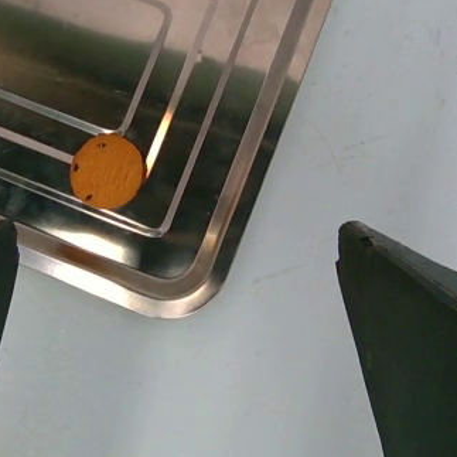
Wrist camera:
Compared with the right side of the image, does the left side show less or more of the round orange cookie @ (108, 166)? more
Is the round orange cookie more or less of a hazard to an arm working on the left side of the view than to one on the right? more
